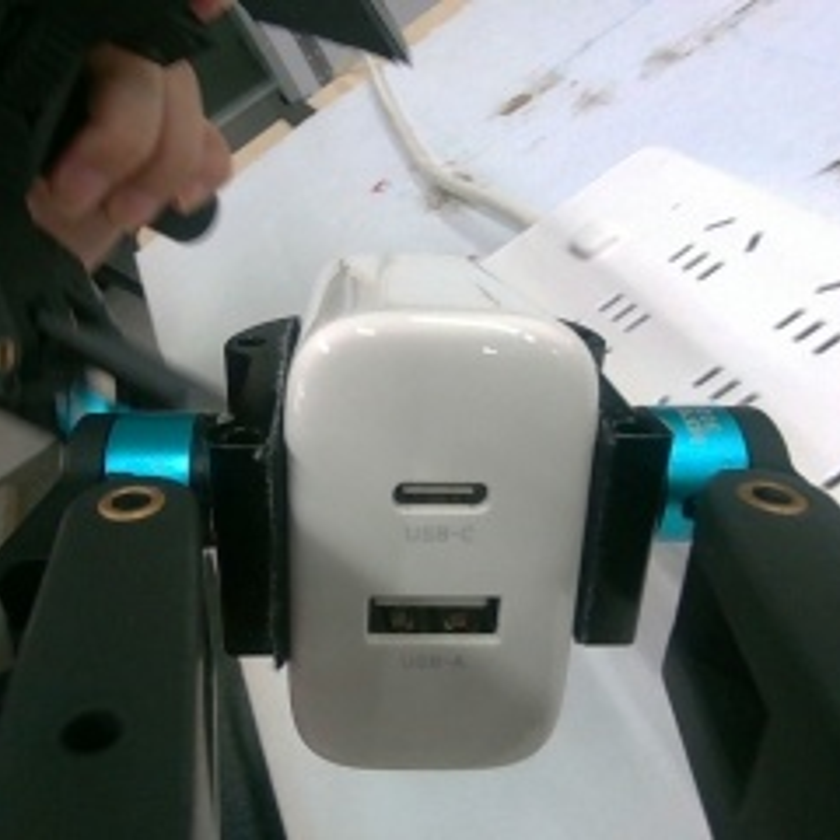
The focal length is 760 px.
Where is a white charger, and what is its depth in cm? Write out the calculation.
Pixel: (442, 390)
Opposite edges: (292, 512), (582, 512)
Size in pixels = 582 - 292 = 290 px
True size ≈ 3.4 cm
Distance from the camera = focal length × true size / size in pixels = 760 × 3.4 / 290 = 8.9 cm
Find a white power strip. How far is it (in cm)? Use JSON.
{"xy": [750, 306], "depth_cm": 20.2}
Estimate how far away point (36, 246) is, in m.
0.162
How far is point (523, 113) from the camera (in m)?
0.370
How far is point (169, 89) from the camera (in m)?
0.190
